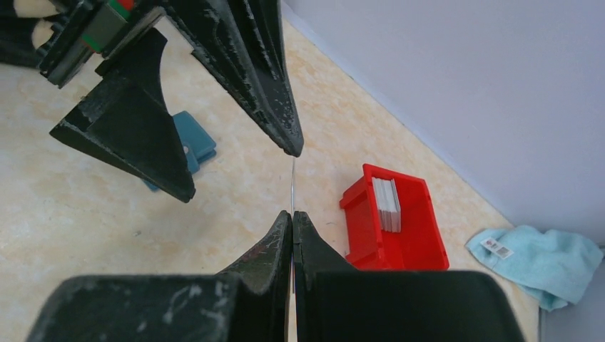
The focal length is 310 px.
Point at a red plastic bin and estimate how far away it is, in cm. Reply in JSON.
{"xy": [410, 249], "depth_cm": 48.4}
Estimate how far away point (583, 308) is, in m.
0.589
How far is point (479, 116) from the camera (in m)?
0.618
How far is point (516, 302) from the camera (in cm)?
56.3
